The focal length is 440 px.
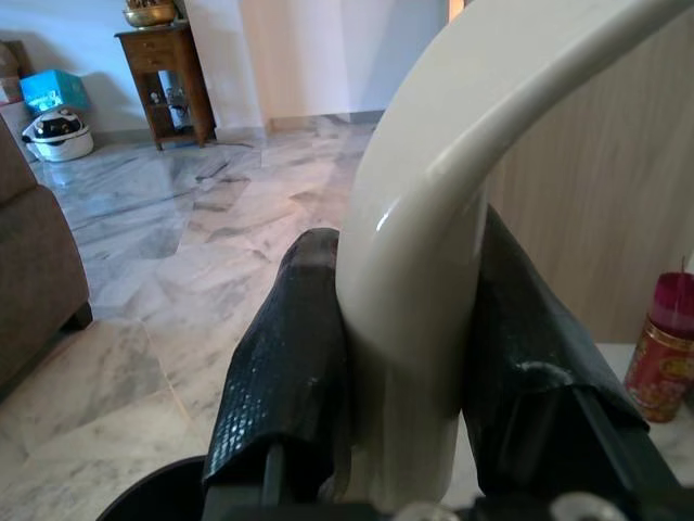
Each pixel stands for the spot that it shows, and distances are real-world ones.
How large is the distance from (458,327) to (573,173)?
0.899m

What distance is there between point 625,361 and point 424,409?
112.1 cm

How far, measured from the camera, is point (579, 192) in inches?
33.81

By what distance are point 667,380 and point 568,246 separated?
30.0 cm

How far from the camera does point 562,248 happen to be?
0.922 meters

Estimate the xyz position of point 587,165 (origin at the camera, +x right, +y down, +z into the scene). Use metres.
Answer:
(0.454, -0.169, 0.832)

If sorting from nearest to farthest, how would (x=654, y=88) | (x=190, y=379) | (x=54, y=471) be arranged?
(x=654, y=88)
(x=54, y=471)
(x=190, y=379)

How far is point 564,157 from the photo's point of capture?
0.831m

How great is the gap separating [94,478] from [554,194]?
1.082 metres

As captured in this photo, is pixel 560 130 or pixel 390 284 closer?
pixel 390 284

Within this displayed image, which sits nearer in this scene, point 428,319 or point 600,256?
point 428,319

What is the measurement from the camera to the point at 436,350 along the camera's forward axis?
2.50 inches

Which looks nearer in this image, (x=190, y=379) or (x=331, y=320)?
(x=331, y=320)

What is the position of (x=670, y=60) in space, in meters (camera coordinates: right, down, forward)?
(0.542, -0.325, 0.739)

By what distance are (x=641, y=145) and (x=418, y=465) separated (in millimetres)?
927

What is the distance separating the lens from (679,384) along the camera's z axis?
2.682 feet

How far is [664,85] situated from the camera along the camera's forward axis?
757 millimetres

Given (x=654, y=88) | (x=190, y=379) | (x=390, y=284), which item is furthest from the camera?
(x=190, y=379)

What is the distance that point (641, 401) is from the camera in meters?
0.855

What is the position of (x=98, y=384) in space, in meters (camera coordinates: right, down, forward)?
(-0.633, 0.330, 1.112)

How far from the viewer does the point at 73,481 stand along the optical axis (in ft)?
2.912

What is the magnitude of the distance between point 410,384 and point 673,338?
36.03 inches

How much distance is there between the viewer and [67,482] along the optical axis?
887 millimetres
